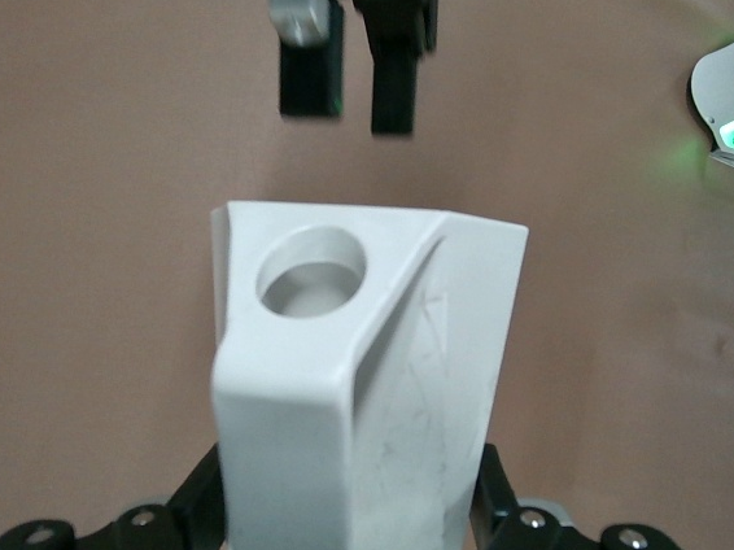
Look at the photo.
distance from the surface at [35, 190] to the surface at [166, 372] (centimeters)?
22.6 centimetres.

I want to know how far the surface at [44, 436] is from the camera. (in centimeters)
46.9 centimetres.

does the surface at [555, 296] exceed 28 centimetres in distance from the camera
Yep.

